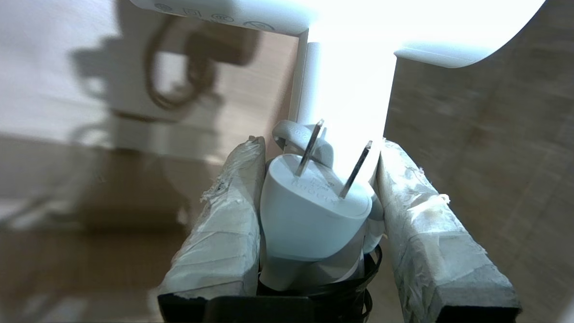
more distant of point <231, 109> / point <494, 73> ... Point <231, 109>.
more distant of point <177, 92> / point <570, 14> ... Point <177, 92>.
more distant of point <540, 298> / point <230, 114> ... Point <230, 114>.
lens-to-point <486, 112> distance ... 30.6 cm.
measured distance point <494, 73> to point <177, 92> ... 33.8 cm.
